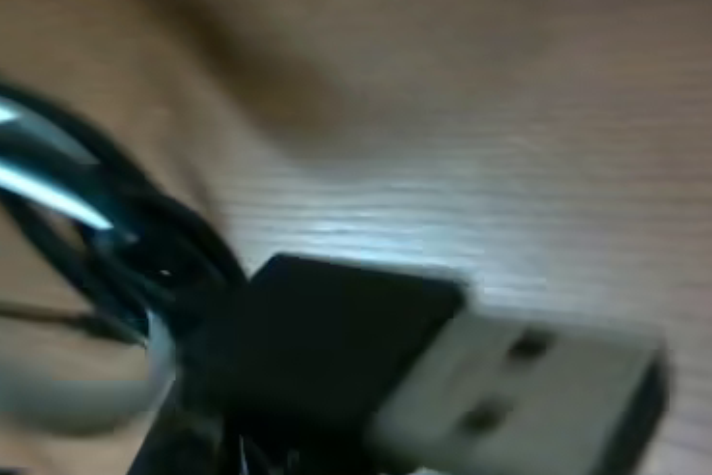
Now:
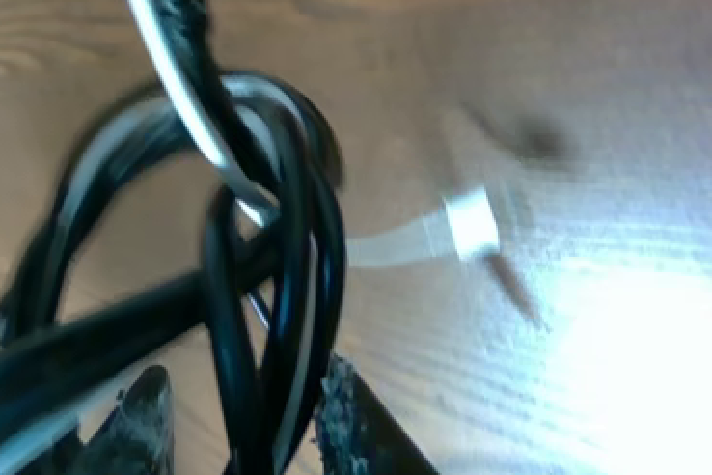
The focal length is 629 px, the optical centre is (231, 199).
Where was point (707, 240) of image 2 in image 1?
[440, 192]
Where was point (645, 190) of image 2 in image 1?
[390, 148]
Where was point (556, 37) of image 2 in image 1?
[309, 2]
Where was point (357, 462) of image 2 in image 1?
on the gripper
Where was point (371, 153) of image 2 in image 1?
[130, 125]
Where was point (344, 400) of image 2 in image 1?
on the gripper
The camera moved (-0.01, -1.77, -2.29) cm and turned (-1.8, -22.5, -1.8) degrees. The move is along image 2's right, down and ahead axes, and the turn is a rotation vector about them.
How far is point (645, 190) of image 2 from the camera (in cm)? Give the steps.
In image 1: (390, 148)
Lens distortion: small
Corrected for the turn = (390, 148) rotated by (1.8, 22.5, 1.8) degrees = (703, 126)
Shift in y = 126 - 190 = -64 px
Pixels from centre = 126 - 199 = -73 px
Depth = (focal length * move down - pixels from centre * move ahead) / shift = (629 * (-1.77) - (-73) * (-2.29)) / (-64) = (-1113.33 - 167.17) / (-64) = -1280.5 / (-64) = 20.0 cm
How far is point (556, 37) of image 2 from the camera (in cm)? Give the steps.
In image 1: (309, 2)
Lens distortion: small
Corrected for the turn = (309, 2) rotated by (1.8, 22.5, 1.8) degrees = (599, -43)
Shift in y = -43 - 37 = -80 px
Pixels from centre = -43 - 199 = -242 px
Depth = (focal length * move down - pixels from centre * move ahead) / shift = (629 * (-1.77) - (-242) * (-2.29)) / (-80) = (-1113.33 - 554.18) / (-80) = -1667.51 / (-80) = 20.8 cm
